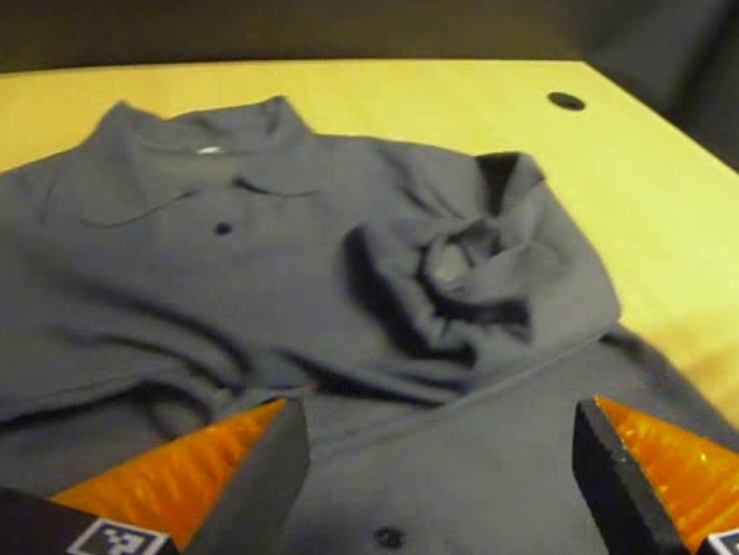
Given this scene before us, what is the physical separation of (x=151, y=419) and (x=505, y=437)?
0.18 m

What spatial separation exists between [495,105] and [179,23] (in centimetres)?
39.4

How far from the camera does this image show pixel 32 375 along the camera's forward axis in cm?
24.0

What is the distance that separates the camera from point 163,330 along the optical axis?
0.929 feet

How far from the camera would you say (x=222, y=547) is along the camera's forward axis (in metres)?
0.09

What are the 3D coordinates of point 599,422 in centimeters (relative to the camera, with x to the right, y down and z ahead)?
(5.3, 4.2, 12.6)

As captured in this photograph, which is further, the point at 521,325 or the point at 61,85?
the point at 61,85

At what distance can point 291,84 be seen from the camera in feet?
2.00

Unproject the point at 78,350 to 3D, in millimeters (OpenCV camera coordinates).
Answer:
(-143, 47, 255)

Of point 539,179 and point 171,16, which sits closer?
point 539,179

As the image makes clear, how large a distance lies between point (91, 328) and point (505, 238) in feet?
0.99

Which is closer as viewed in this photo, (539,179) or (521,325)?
(521,325)

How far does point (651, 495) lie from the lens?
93mm

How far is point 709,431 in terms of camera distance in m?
0.31

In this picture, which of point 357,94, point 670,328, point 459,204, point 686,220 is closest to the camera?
point 670,328

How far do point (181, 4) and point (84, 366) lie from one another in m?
0.47

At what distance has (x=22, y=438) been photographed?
0.25 m

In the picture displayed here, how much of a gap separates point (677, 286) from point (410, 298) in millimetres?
288

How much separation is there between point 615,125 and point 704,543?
70.5 cm

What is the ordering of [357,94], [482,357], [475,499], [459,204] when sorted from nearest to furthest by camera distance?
1. [475,499]
2. [482,357]
3. [459,204]
4. [357,94]

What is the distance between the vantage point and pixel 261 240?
1.393ft

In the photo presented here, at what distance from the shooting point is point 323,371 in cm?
29.2

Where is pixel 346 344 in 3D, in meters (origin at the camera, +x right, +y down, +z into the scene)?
(-0.013, 0.043, 0.312)
